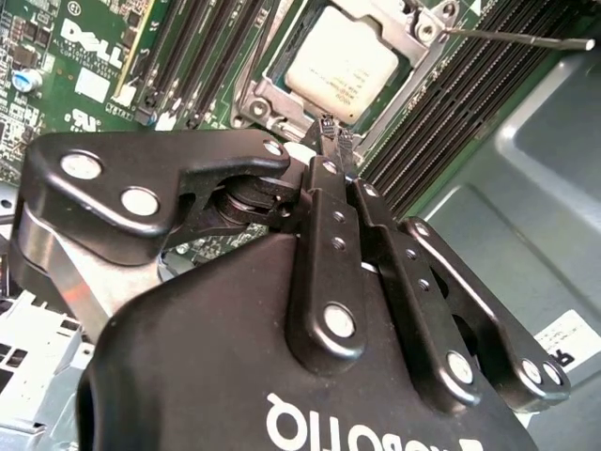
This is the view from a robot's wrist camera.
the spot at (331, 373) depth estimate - 7 cm
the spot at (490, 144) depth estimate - 20 cm
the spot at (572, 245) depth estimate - 14 cm
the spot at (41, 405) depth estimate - 18 cm
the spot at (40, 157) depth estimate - 7 cm
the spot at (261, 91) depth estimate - 17 cm
